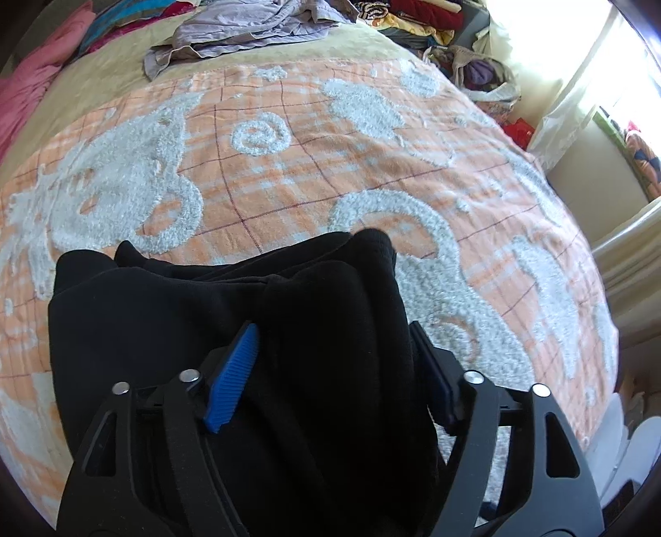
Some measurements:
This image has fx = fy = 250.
the spot located at (488, 74) further from lens than pixel (290, 129)
Answer in JSON.
Answer: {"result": true}
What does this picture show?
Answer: A gripper is at a folded black cloth on a bed covered with a patterned blanket, with more fabrics piled at the far side.
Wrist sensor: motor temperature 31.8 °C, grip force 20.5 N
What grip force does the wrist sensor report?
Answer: The reported grip force is 20.5 N.
Determine whether pixel (527, 145) or pixel (529, 186) is closer to the camera. Answer in JSON.
Answer: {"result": "pixel (529, 186)"}
does the camera sit more than 0.15 metres from pixel (364, 103)
Answer in JSON.
Answer: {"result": true}
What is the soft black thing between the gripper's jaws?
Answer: A folded piece of black fabric
What's the distance to pixel (206, 154) from the camera position (m)? Roughly is fine. Answer in JSON.
Answer: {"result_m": 0.20}
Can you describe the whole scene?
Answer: A bed is spread with a peach and white checked cover that has fluffy white swirls, and a folded black cloth lies at the near edge between dark gripper fingers. A crumpled greyish-purple cloth and a pile of other fabrics are at the far side. Bright light comes in past pale curtains on the right.
